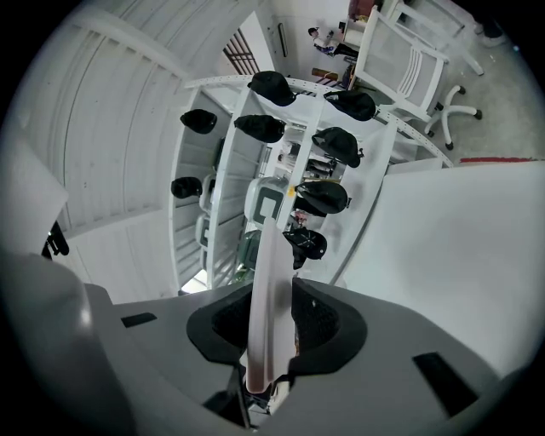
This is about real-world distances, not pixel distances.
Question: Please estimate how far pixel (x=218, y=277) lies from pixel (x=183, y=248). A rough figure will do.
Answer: 18 in.

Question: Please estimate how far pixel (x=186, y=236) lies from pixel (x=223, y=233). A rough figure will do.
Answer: 19 in.

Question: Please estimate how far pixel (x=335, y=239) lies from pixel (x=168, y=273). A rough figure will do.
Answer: 112 in.

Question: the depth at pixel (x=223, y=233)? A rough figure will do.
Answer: 39 in.

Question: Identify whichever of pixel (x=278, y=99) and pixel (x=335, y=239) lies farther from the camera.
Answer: Pixel (x=335, y=239).

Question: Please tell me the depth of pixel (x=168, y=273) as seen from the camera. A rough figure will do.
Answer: 75 in.

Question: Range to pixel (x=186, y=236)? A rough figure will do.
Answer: 44 in.

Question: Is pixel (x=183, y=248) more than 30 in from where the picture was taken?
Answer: Yep.

